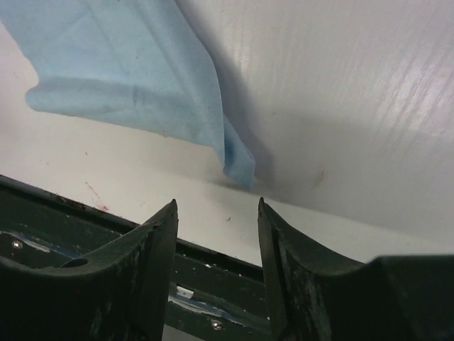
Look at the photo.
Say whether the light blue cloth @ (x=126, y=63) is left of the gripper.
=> yep
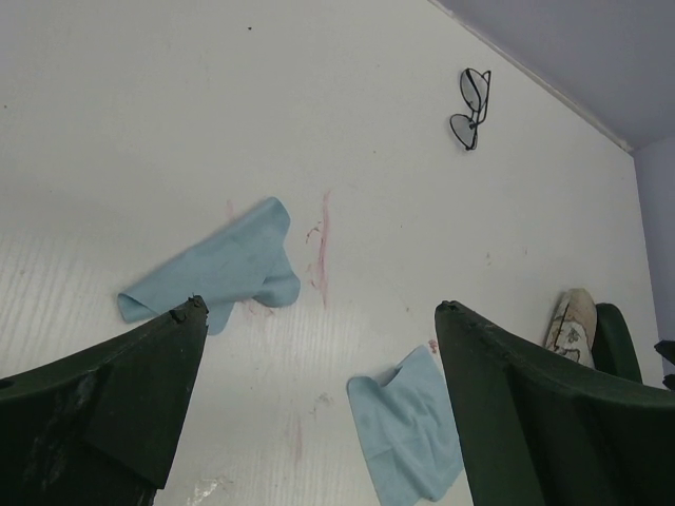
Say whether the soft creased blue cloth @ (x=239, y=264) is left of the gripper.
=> yep
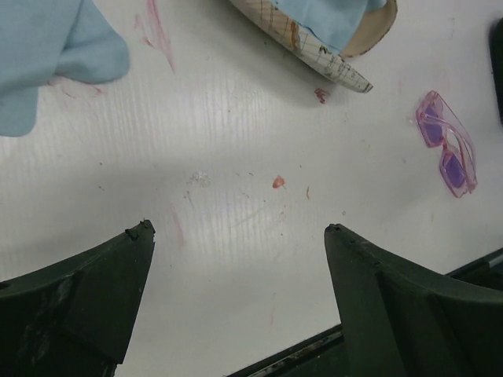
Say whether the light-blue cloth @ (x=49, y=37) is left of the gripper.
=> yep
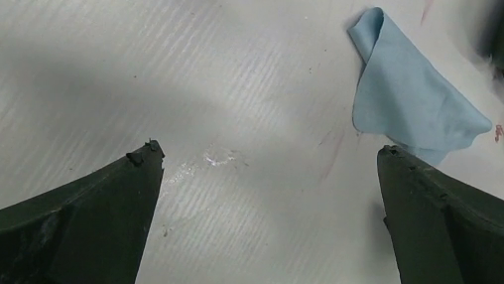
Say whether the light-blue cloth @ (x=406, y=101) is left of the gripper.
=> nope
